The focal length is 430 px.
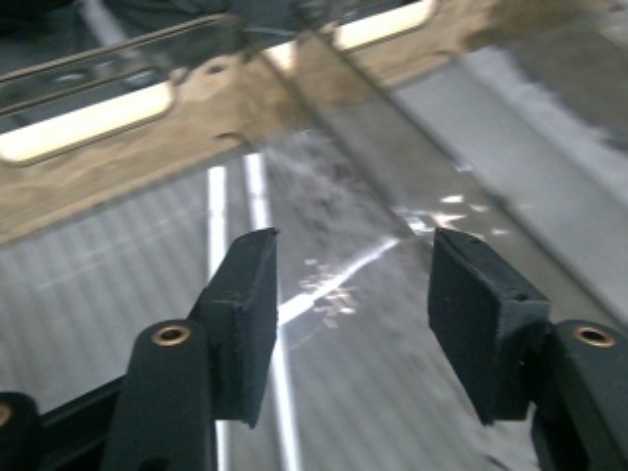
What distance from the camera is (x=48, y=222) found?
8.51 inches

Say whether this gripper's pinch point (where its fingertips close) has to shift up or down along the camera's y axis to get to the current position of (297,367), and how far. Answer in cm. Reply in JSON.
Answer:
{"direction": "down", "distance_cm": 5.2}

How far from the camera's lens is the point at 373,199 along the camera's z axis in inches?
6.48

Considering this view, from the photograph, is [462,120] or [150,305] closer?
[150,305]

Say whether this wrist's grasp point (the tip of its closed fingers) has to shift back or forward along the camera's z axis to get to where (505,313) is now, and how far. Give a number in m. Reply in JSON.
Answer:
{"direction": "back", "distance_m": 0.043}

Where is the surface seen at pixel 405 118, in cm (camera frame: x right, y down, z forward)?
(3.9, -5.0, 18.0)

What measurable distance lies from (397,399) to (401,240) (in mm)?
77

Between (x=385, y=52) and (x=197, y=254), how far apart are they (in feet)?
0.610

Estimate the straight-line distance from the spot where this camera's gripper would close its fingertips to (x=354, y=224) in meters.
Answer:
0.075

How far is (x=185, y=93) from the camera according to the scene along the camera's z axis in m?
0.218

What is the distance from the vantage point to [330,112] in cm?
23.1

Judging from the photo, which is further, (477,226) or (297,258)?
(297,258)

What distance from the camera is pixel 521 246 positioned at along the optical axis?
0.158 m

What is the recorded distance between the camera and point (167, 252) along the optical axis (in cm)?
21.5

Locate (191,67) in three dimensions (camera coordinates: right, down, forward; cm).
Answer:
(-6.0, -8.2, 20.8)

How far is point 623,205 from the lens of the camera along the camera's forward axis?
10.49 inches

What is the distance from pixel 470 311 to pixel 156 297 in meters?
0.161

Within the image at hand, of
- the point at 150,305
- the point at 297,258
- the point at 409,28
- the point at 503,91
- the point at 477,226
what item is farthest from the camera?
the point at 503,91

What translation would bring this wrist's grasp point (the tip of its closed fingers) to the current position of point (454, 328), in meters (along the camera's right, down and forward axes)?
(0.019, 0.012, -0.025)

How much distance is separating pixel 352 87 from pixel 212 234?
0.332 ft

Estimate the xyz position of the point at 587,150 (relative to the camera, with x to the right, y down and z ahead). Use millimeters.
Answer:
(179, -56, 276)

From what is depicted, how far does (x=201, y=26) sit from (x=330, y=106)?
74mm

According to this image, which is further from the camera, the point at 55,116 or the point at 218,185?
the point at 218,185

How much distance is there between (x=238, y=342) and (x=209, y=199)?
0.172 metres

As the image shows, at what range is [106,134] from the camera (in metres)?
0.212

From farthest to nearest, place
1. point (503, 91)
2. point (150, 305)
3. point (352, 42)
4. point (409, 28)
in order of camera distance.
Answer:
point (503, 91)
point (409, 28)
point (352, 42)
point (150, 305)

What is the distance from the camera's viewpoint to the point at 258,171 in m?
0.244
